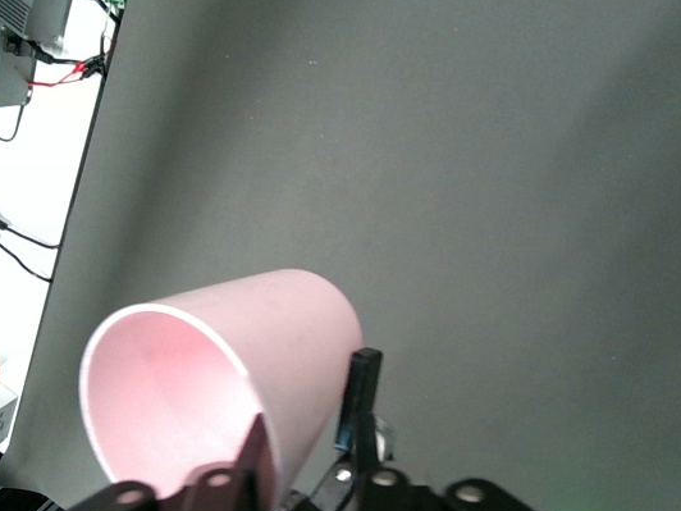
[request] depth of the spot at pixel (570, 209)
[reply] 535 mm.
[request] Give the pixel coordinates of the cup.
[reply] (272, 337)
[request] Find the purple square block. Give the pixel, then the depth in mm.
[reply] No purple square block in view, so I can't say.
